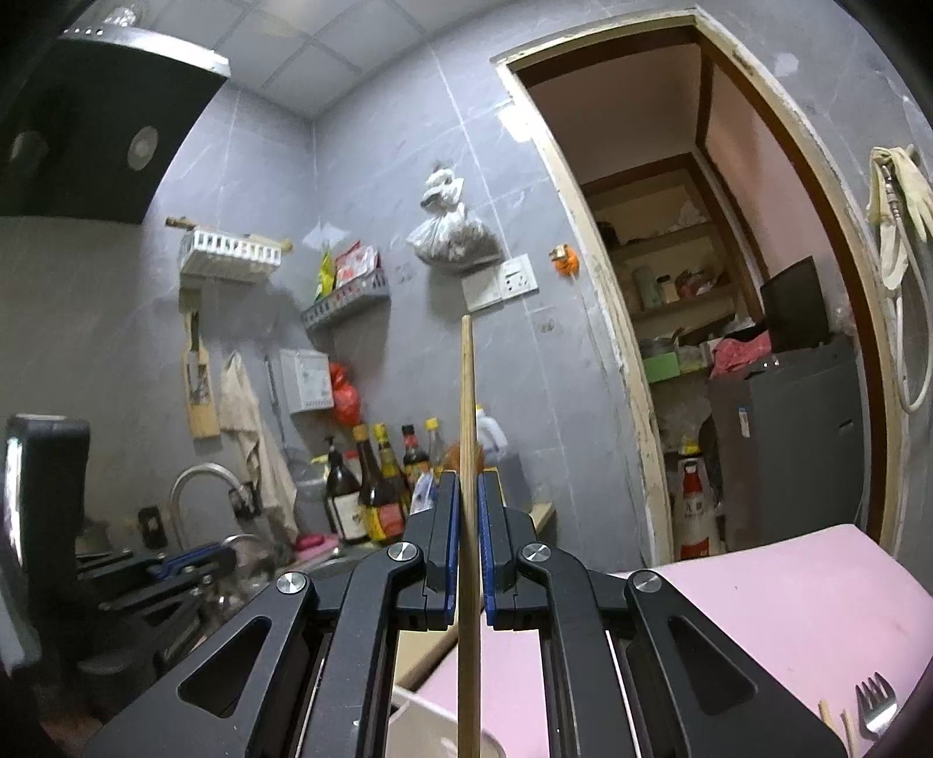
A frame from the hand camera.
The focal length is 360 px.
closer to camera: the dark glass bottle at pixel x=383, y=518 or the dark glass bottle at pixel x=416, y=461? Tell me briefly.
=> That would be the dark glass bottle at pixel x=383, y=518.
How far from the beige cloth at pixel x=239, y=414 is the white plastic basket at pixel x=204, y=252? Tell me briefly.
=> My estimate is 36.6 cm.
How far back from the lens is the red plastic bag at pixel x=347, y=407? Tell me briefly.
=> Maybe 91.1 cm.
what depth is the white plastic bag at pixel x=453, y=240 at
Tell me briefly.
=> It's 73.5 cm away.
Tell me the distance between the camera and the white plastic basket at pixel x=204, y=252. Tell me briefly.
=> I'd estimate 58.1 cm.
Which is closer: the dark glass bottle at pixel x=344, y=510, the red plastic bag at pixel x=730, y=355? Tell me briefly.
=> Going with the dark glass bottle.
